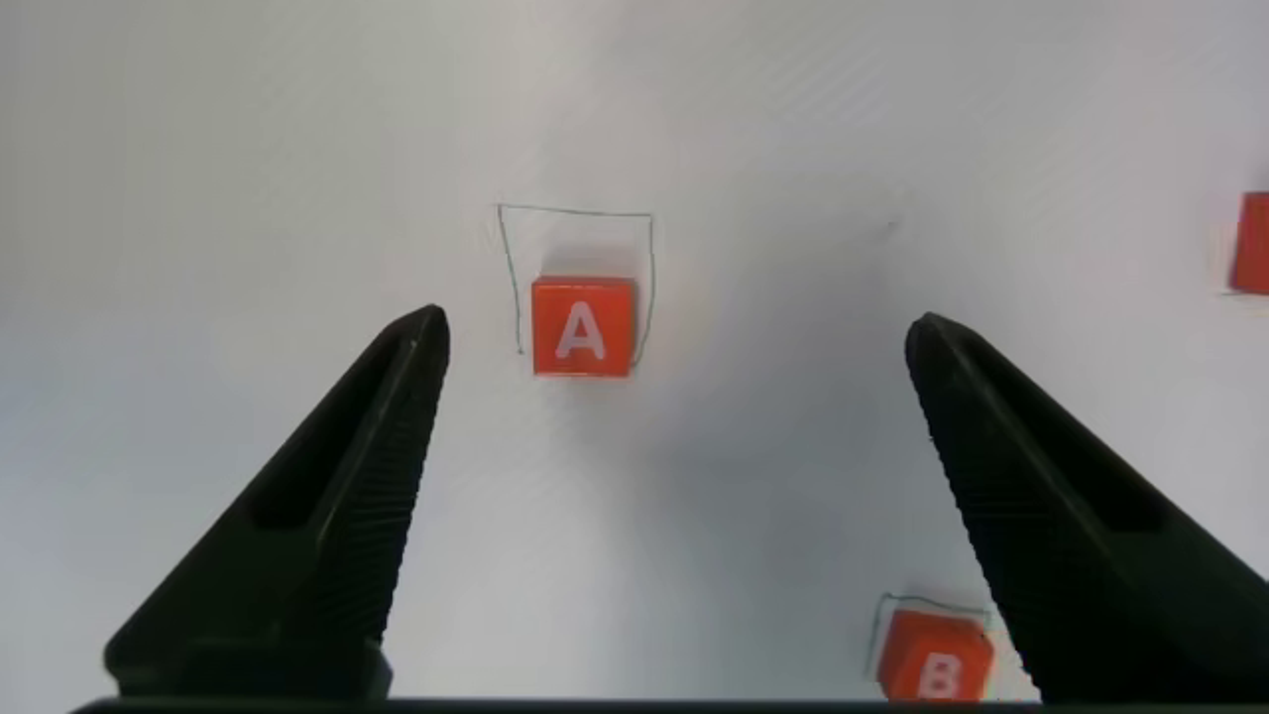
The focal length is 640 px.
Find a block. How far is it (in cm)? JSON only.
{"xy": [583, 306], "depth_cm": 19.3}
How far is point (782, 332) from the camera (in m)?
0.207
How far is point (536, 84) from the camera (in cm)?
19.3
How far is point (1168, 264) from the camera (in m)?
0.194
